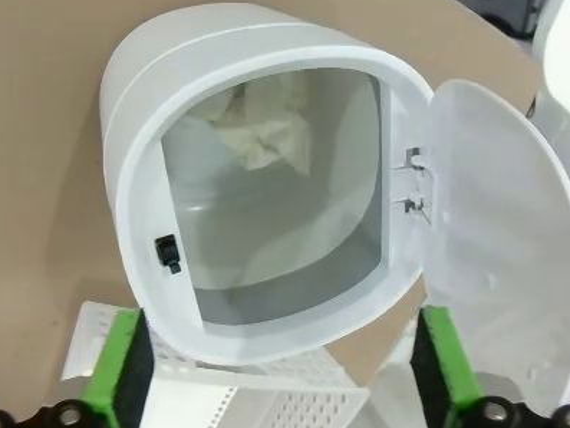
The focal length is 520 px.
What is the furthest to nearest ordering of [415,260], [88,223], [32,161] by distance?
[88,223], [32,161], [415,260]

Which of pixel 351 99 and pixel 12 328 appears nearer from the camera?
pixel 351 99

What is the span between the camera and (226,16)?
0.735ft

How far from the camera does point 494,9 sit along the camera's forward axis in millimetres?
1361

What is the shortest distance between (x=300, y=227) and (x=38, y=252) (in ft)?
0.540

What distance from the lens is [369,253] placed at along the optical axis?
249 mm

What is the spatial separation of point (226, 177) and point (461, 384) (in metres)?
0.235

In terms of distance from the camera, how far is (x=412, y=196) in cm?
21.3

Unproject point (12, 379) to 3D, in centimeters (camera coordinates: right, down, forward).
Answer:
(-20.2, 12.6, 33.9)

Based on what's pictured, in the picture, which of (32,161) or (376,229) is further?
(32,161)

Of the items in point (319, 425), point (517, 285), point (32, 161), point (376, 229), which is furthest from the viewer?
point (319, 425)

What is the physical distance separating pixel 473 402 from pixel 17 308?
30.8cm

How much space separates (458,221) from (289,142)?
5.74 inches

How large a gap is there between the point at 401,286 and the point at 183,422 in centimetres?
27.7

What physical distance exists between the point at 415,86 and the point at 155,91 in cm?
9.2

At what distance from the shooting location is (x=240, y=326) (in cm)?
22.5

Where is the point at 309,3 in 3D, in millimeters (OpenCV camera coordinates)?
(14, -124, 291)

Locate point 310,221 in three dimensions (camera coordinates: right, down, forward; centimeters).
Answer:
(1.5, 0.5, 29.6)

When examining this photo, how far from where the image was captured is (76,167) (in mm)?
288

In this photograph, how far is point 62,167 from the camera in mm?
285

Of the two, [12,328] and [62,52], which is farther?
[12,328]

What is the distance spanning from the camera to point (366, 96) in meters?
0.246

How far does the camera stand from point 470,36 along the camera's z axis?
1.129 feet
